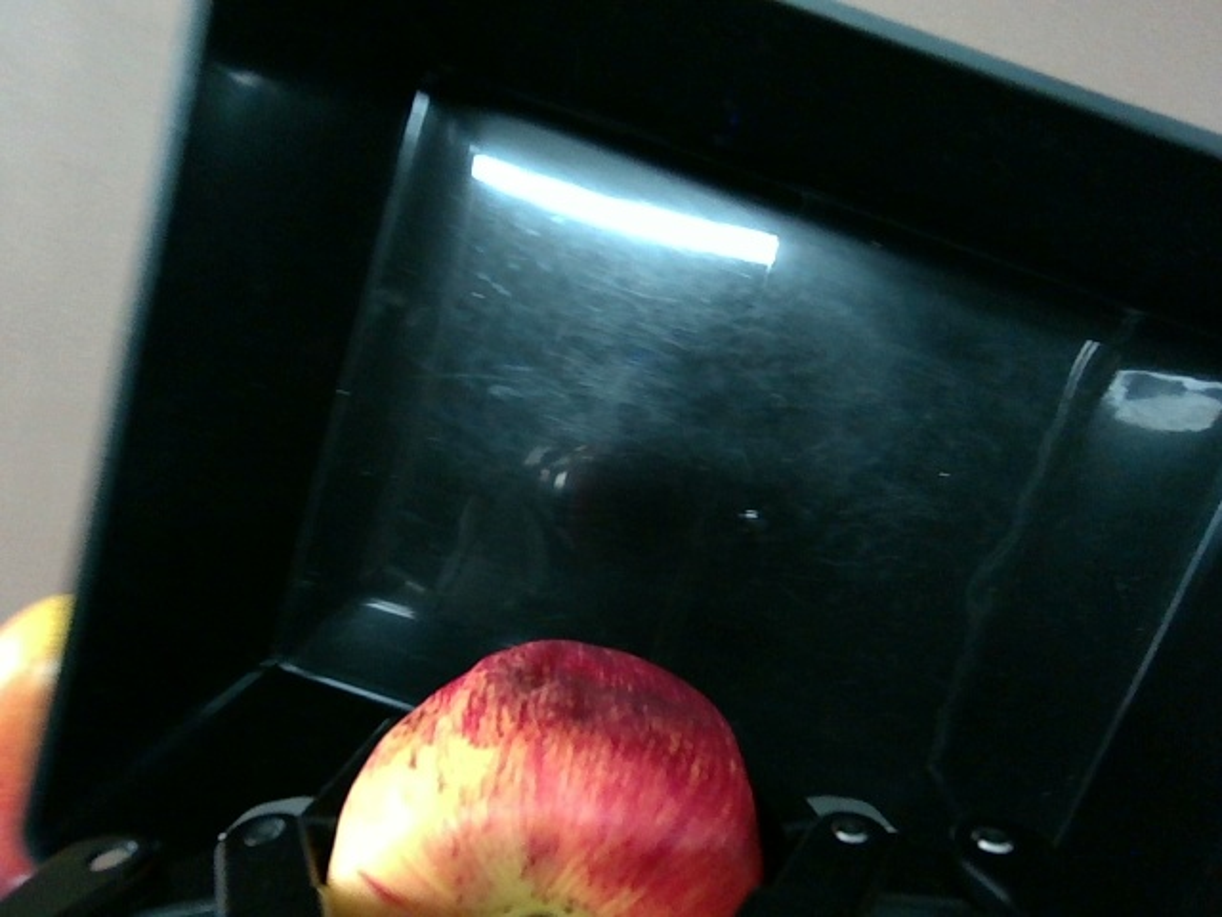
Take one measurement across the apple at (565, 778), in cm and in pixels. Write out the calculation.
Physical size ≈ 5.8 cm
Endpoints: (356, 778), (747, 778)
Apparent size = 747 − 356 = 391 px
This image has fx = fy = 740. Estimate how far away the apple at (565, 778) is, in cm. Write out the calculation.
Distance = focal length × physical size / apparent size = 740 × 5.8 / 391 = 11.0 cm
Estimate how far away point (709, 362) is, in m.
0.248
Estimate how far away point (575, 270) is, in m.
0.245
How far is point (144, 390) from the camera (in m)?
0.164
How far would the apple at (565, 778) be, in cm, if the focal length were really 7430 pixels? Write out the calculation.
Distance = focal length × physical size / apparent size = 7430 × 5.8 / 391 = 110.2 cm
